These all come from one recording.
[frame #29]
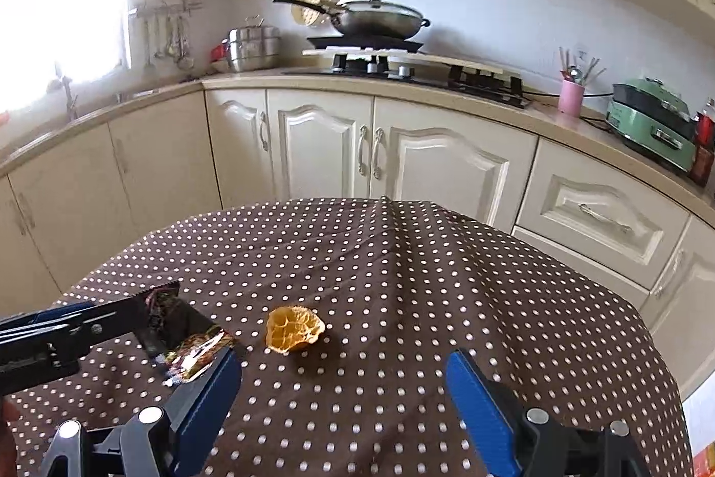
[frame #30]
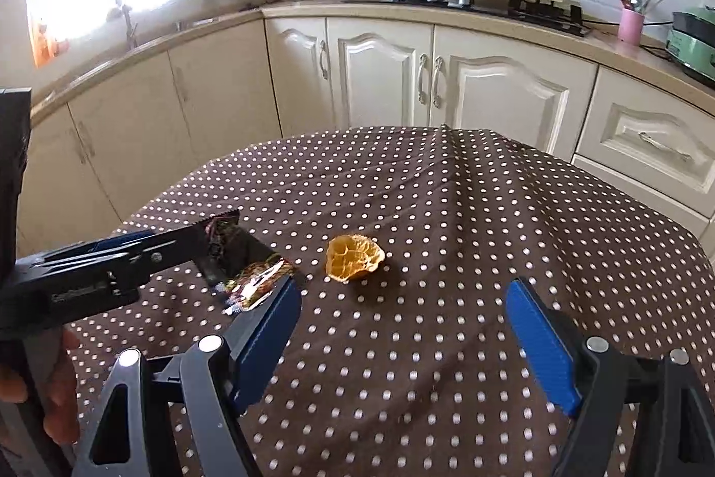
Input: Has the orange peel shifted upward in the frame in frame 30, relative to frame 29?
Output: yes
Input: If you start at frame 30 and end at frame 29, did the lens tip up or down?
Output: up
